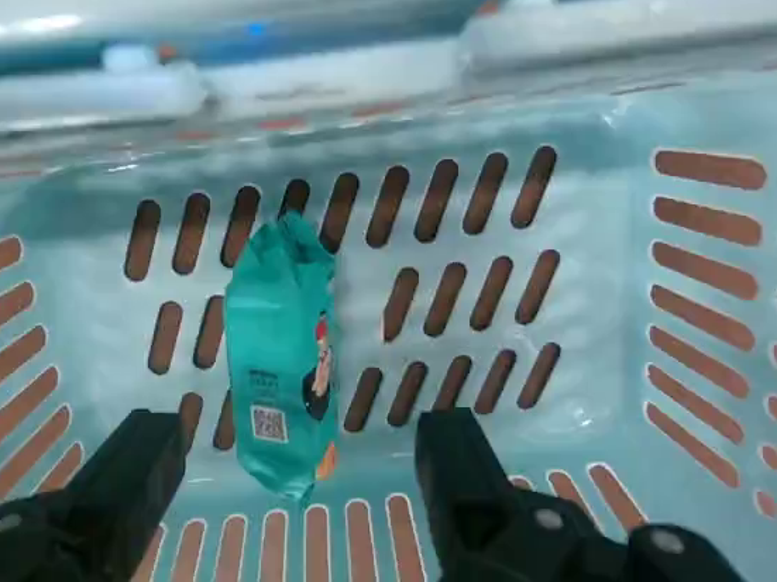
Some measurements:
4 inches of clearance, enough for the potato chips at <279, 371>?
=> Yes
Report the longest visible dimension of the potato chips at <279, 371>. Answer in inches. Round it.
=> 5
